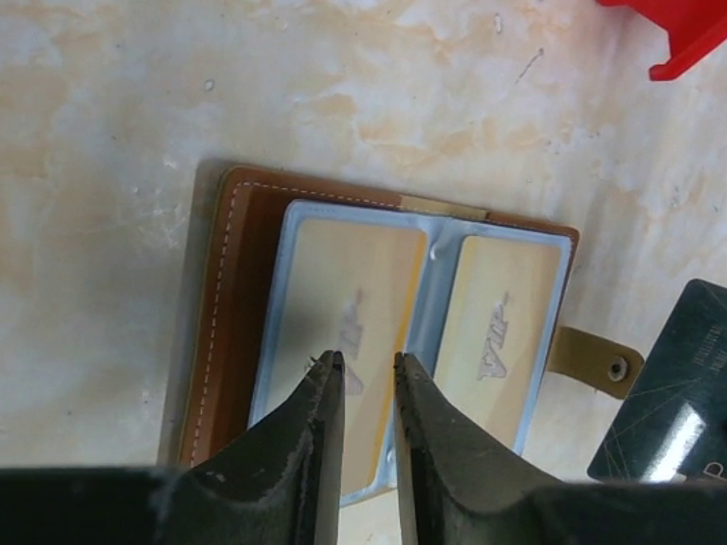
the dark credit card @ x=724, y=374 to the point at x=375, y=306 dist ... 0.124 m
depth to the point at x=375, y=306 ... 0.171 m
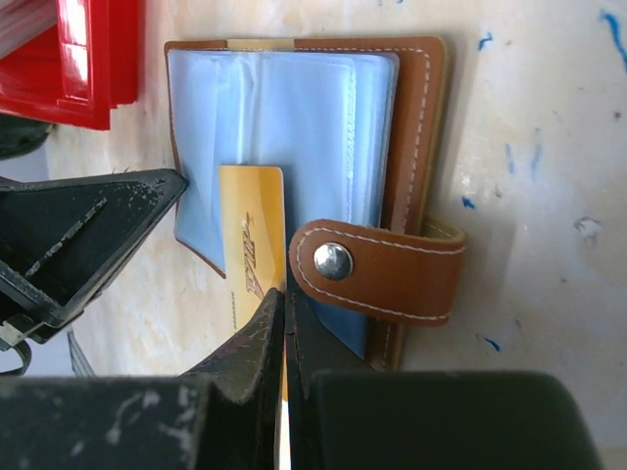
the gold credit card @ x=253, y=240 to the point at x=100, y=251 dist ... 0.080 m
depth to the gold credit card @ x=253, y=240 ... 0.159 m
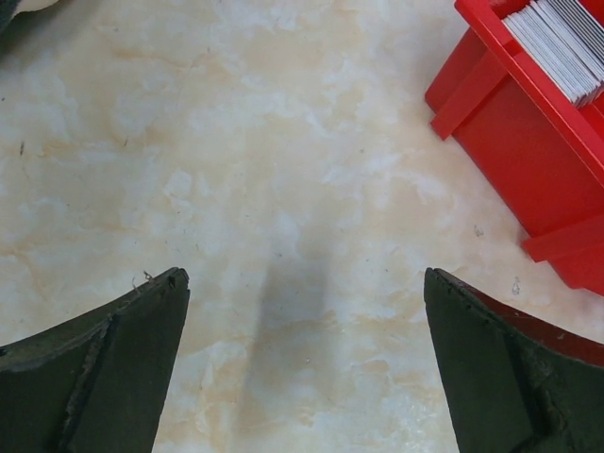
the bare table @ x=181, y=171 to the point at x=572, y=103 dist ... 0.203 m
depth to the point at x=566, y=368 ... 0.069 m
